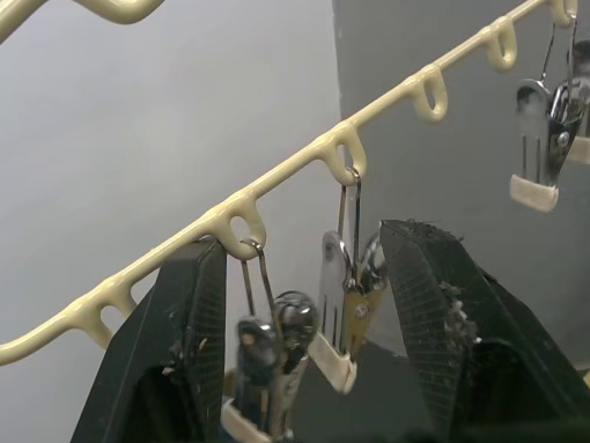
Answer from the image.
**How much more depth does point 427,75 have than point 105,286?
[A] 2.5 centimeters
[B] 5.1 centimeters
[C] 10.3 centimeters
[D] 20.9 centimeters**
B

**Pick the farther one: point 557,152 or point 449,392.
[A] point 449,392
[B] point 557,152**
B

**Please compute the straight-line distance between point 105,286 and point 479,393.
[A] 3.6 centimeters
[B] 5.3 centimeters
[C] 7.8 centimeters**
C

